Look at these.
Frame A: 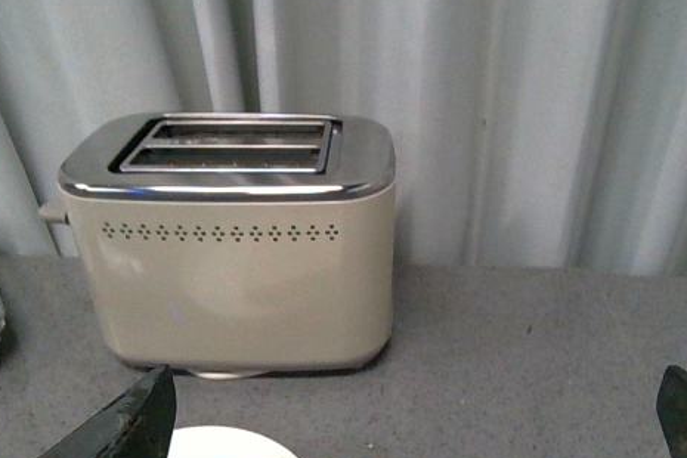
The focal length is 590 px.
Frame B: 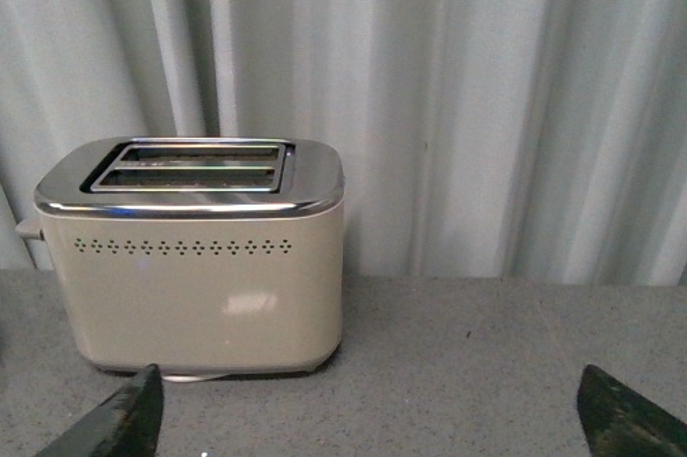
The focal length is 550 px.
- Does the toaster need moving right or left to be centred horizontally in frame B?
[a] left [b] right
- b
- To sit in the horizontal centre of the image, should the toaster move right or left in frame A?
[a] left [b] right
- b
